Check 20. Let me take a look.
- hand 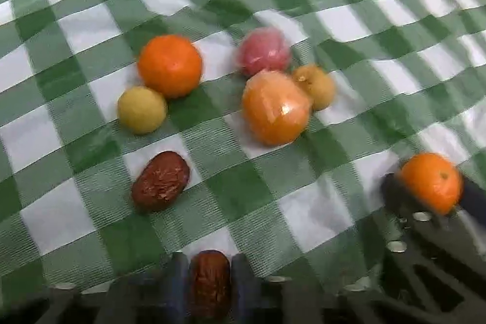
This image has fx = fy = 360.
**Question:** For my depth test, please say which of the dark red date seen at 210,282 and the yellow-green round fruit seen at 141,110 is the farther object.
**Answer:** The yellow-green round fruit lies farther out.

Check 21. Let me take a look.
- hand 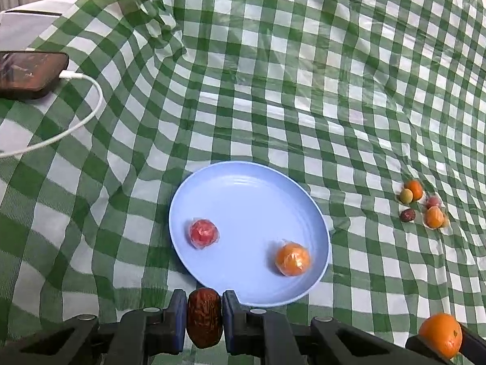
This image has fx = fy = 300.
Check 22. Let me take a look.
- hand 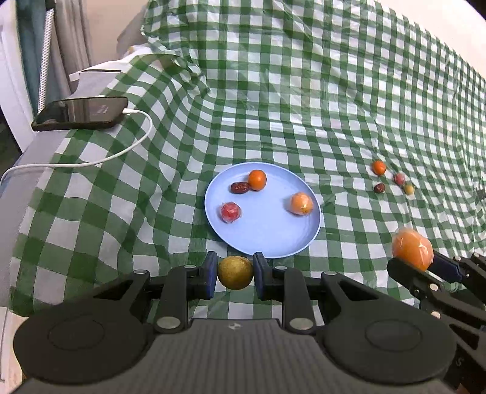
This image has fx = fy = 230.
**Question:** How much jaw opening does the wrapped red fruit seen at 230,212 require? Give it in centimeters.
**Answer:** Roughly 3.4 cm.

